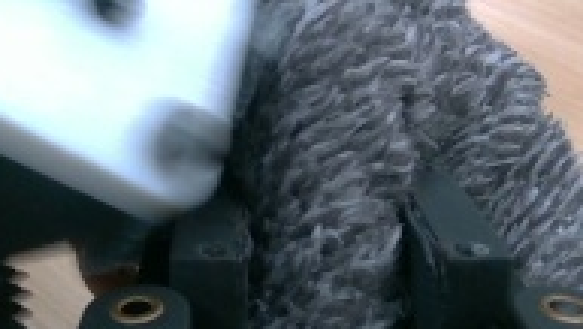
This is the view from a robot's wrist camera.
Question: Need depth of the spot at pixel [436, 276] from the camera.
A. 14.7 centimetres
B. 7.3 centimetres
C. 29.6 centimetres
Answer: B. 7.3 centimetres

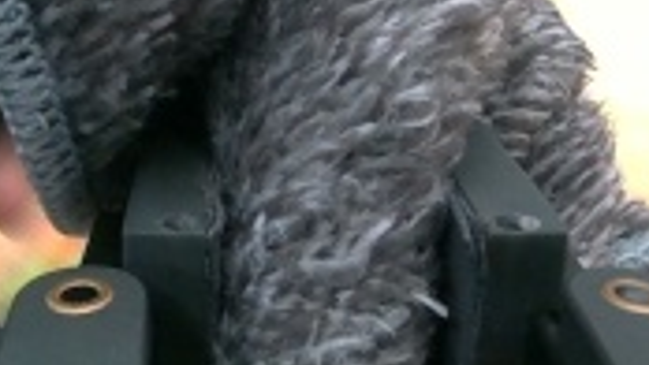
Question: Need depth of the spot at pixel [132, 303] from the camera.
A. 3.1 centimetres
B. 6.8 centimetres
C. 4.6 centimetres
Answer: B. 6.8 centimetres

